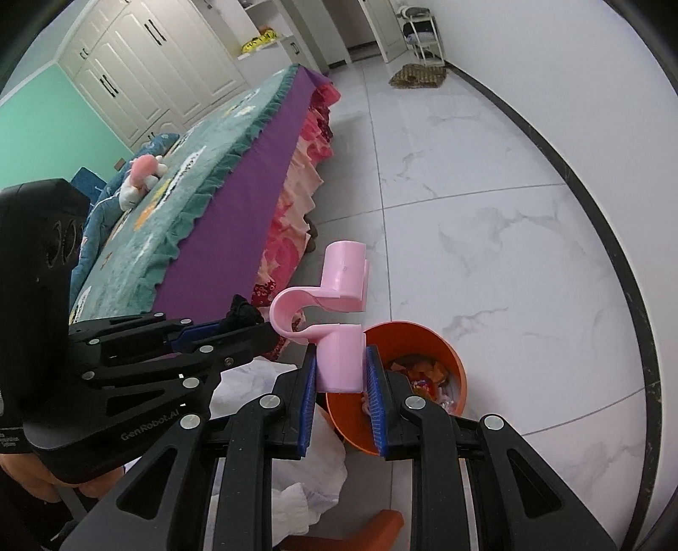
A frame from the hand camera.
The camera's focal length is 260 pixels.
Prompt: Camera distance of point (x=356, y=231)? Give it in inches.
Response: That's 36.9 inches.

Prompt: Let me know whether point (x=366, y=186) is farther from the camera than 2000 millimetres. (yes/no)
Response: no

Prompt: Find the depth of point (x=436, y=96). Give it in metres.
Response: Close to 1.288 metres.

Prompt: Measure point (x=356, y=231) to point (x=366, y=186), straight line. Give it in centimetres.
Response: ~25.1 centimetres

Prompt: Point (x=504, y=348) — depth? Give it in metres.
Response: Estimated at 0.566 metres.

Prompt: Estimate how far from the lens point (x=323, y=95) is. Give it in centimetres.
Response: Its depth is about 113.8 centimetres.

